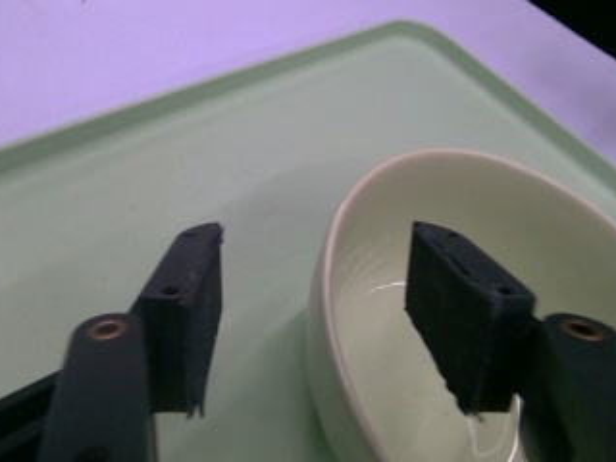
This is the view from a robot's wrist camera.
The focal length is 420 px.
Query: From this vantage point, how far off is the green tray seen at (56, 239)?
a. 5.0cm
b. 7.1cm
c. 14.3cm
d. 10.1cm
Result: c.
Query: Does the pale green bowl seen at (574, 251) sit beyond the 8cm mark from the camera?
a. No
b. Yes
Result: b.
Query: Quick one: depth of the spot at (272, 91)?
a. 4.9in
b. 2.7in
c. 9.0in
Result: c.
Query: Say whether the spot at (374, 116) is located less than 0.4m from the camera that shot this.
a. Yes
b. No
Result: a.
